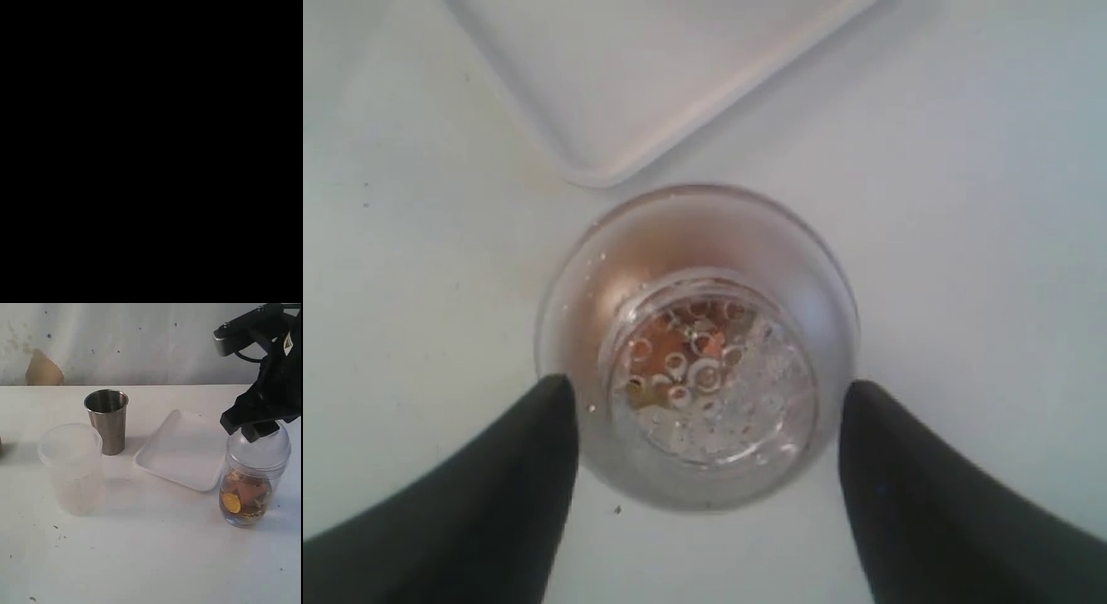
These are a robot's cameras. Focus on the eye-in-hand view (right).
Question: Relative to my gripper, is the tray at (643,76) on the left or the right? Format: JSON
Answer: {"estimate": "left"}

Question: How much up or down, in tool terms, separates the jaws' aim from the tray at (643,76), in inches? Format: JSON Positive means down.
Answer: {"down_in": -2.3}

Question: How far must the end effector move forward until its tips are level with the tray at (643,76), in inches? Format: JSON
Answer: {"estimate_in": 9.4}

